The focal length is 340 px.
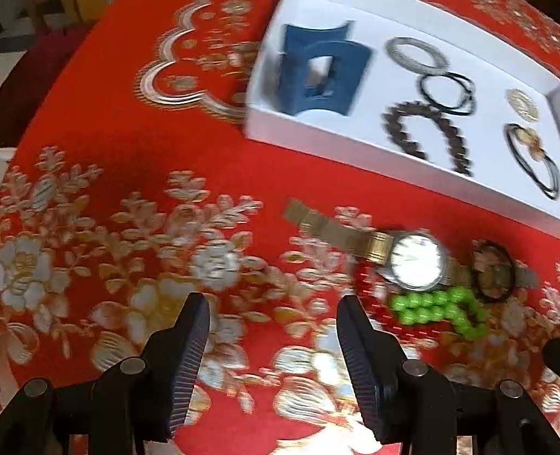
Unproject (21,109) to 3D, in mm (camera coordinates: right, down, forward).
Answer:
(-573, -262, 554)

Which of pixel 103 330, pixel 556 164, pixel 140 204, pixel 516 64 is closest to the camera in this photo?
pixel 103 330

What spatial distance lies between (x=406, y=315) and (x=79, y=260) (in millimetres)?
191

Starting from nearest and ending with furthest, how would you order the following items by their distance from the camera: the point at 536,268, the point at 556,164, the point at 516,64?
the point at 536,268 → the point at 556,164 → the point at 516,64

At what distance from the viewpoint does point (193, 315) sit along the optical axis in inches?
4.05

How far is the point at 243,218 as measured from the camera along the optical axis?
193mm

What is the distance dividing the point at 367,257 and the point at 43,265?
193 millimetres

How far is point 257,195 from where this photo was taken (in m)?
0.200

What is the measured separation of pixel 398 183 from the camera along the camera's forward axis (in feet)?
0.709

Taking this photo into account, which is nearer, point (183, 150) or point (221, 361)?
point (221, 361)

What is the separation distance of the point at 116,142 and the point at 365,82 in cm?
18.9

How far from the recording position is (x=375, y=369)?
79 millimetres

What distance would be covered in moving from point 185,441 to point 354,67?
0.233 m

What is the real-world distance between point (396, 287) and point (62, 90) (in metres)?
0.281

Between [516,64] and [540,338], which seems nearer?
[540,338]

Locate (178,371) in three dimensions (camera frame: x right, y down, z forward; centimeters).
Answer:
(-2.6, 3.7, 7.9)

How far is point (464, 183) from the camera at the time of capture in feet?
0.635

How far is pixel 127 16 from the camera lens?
0.250 meters

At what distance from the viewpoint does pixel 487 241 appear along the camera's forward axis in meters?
0.208

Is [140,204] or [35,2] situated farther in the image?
[35,2]

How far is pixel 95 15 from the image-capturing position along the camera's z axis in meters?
0.971

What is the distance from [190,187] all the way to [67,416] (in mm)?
152

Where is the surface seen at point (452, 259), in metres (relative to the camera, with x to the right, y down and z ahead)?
(0.113, 0.021, 0.199)
